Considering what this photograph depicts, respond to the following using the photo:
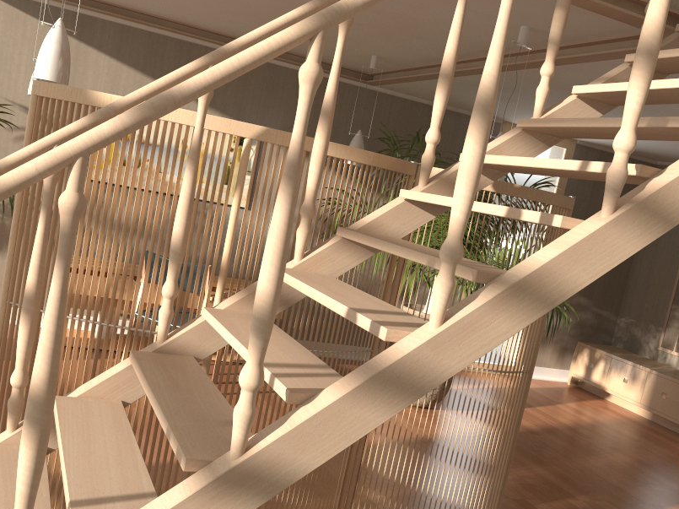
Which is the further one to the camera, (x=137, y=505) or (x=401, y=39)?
(x=401, y=39)

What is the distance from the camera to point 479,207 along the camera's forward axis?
2218mm

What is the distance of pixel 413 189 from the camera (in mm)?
2750

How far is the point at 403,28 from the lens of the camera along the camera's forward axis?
14.6 ft

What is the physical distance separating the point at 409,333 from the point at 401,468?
2694 millimetres

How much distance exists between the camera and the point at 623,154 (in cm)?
187

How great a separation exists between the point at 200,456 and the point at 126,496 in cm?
25

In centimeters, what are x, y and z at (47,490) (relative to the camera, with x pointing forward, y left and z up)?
(204, 81, -66)

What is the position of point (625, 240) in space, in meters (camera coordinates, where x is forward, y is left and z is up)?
(1.89, -0.71, 0.03)

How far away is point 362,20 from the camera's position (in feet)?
14.7

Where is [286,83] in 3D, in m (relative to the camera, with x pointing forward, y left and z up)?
(6.18, 0.44, 1.40)

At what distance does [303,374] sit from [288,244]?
43cm

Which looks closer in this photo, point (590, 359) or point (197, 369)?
point (197, 369)

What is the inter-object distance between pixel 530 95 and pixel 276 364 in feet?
13.5

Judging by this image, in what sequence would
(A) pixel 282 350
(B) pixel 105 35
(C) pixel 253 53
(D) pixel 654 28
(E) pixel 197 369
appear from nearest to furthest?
(C) pixel 253 53, (D) pixel 654 28, (A) pixel 282 350, (E) pixel 197 369, (B) pixel 105 35

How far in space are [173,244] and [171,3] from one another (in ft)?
10.5

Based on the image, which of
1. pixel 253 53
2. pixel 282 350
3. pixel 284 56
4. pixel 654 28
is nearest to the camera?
pixel 253 53

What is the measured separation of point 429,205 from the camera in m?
2.73

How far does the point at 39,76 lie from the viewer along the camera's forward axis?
2999 millimetres

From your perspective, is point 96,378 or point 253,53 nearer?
point 253,53

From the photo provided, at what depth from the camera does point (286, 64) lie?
6.13 meters

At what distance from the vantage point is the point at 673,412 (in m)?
6.54

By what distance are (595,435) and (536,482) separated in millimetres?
1608
